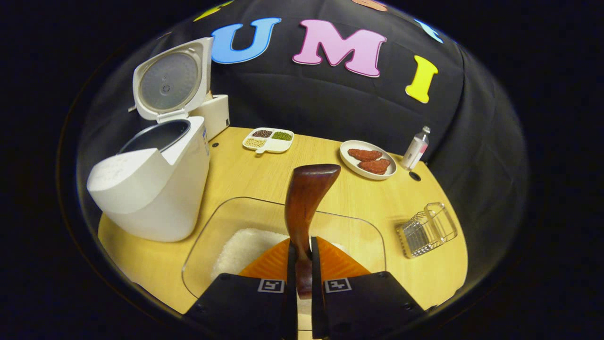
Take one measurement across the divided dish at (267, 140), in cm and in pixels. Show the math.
Physical size ≈ 16.2 cm
Opposite edges: (243, 140), (292, 140)
Size in pixels = 292 - 243 = 49 px
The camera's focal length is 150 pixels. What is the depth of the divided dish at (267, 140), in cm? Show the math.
Distance = focal length * physical size / size in pixels = 150 * 16.2 / 49 = 49.6 cm
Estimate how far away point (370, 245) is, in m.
0.23
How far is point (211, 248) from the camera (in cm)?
18.9
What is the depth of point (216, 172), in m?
0.34
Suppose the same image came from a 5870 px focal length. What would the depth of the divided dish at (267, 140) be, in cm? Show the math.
Distance = focal length * physical size / size in pixels = 5870 * 16.2 / 49 = 1940.7 cm
